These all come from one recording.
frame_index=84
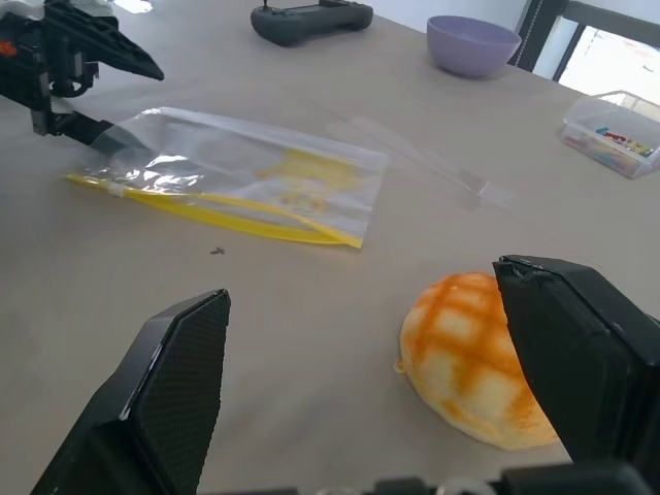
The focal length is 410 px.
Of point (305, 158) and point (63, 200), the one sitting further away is point (305, 158).
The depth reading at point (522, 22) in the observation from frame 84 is 78 cm.
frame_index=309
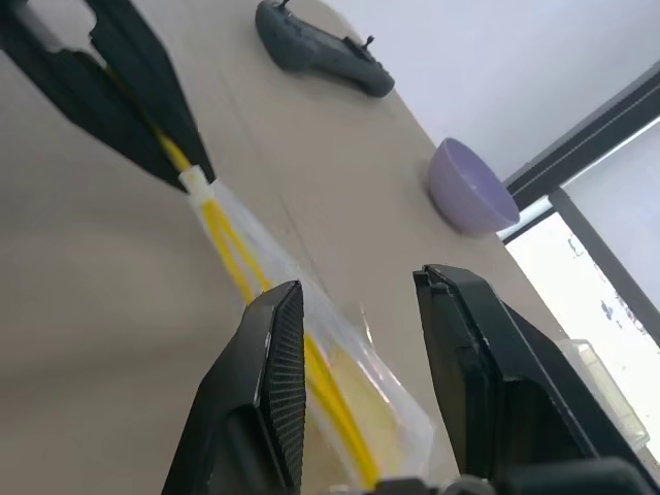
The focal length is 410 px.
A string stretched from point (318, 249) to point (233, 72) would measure 18 cm.
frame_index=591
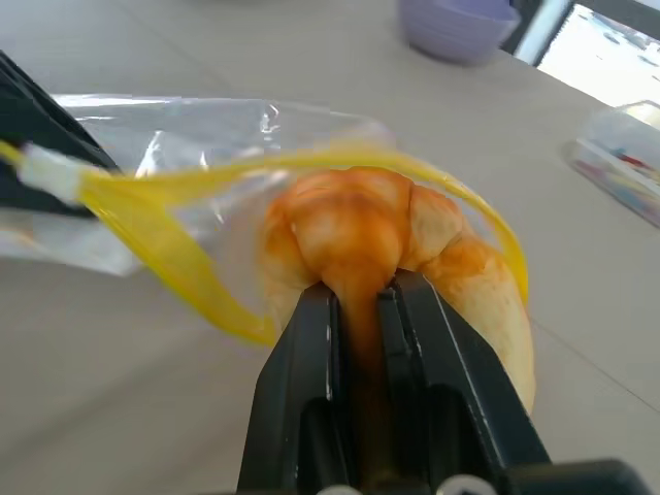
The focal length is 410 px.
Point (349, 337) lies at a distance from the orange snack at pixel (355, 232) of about 2 cm.
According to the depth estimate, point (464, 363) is 6 cm from the camera.
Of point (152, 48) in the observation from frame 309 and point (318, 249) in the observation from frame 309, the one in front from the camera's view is point (152, 48) in the observation from frame 309.
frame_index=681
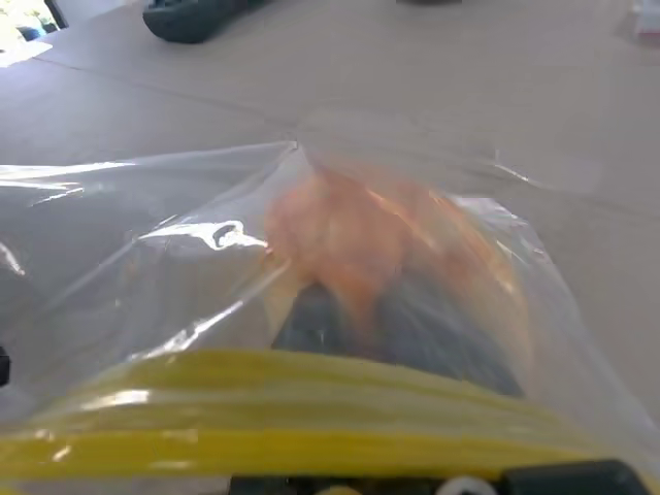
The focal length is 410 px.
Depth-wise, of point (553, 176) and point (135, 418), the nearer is point (135, 418).
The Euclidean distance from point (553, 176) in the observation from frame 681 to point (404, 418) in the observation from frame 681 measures 16 cm.
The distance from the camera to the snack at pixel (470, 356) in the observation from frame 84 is 18 cm.
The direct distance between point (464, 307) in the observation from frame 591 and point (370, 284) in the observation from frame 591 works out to 3 cm.
